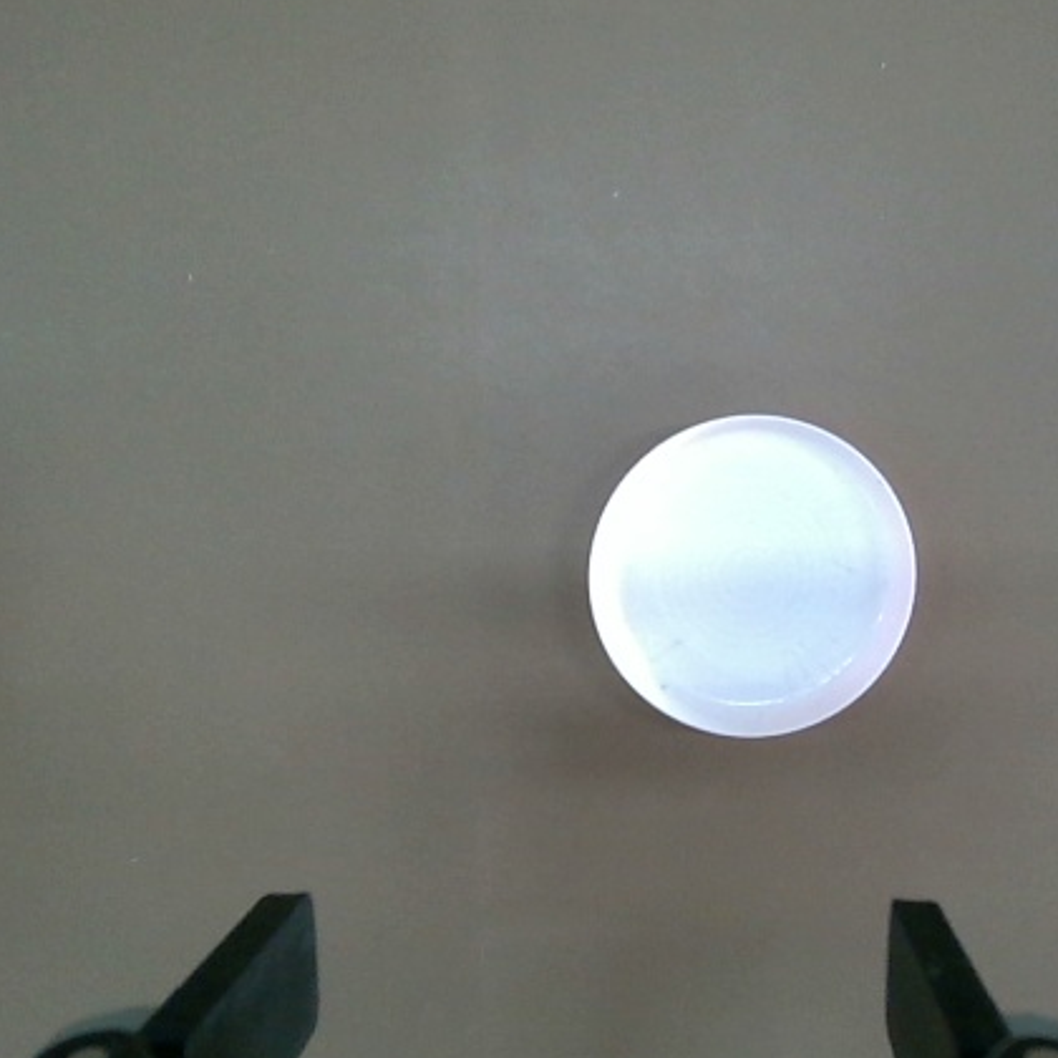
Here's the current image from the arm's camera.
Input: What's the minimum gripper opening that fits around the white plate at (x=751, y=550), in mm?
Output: 186 mm
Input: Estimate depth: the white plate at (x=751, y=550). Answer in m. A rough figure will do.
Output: 0.56 m
